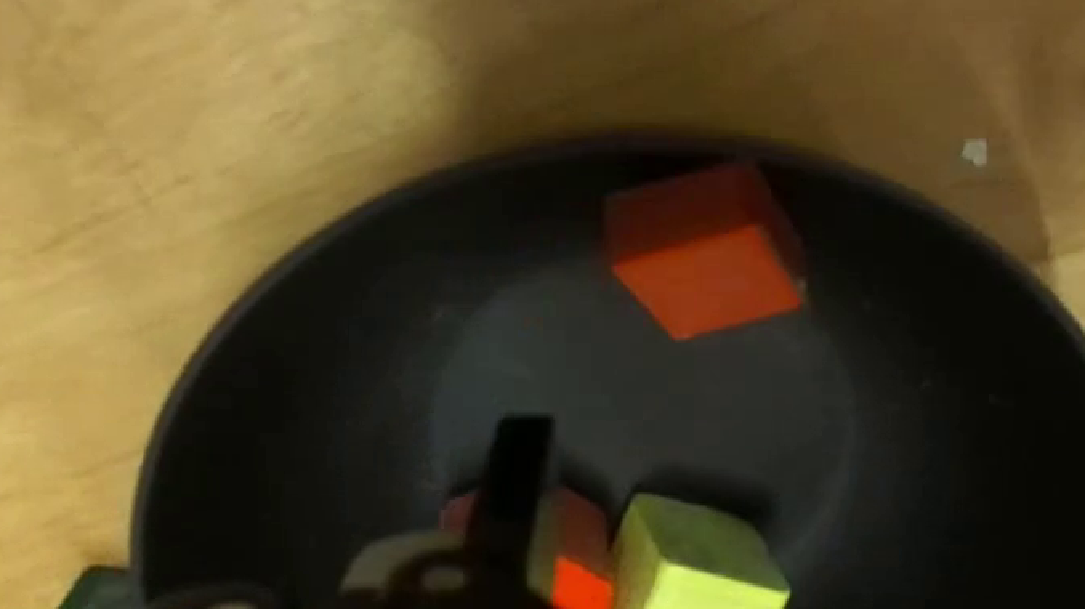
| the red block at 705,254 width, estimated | 3 cm |
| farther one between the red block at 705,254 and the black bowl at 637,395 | the black bowl |
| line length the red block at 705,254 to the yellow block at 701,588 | 7 cm |
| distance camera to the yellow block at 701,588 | 23 cm |
